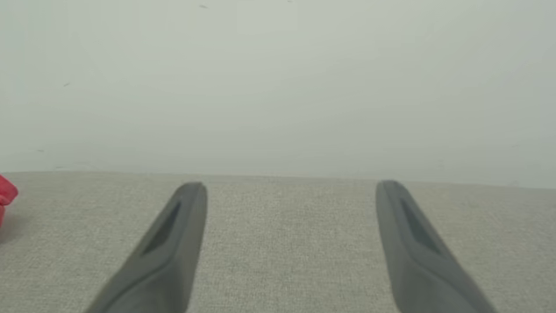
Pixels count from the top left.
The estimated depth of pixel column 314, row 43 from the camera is 24.0 in.
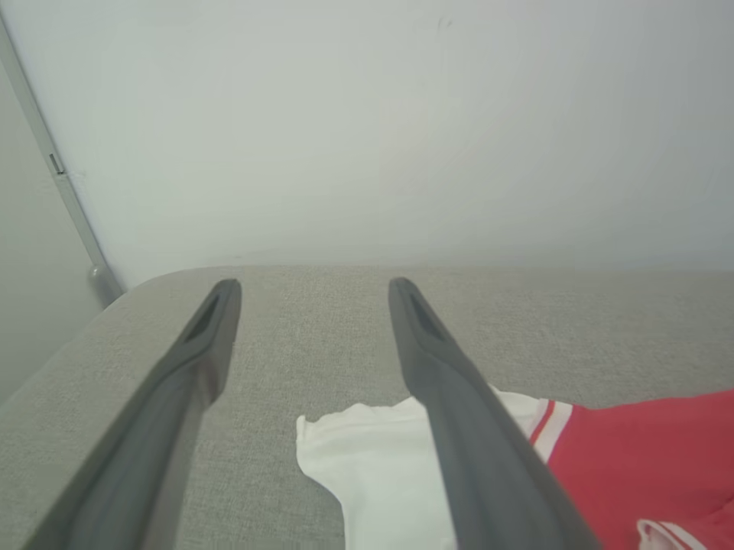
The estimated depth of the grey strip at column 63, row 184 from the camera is 23.9 in.
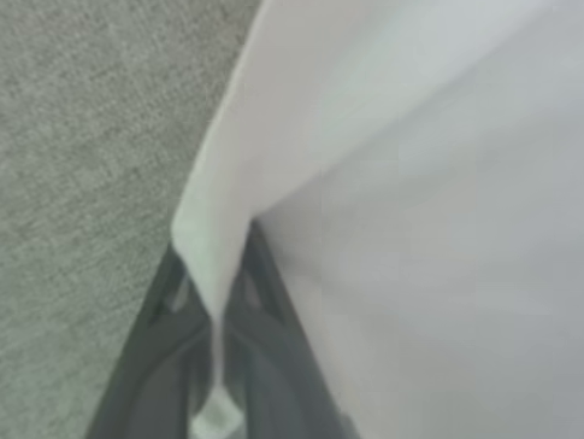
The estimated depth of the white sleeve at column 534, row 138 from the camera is 3.6 in.
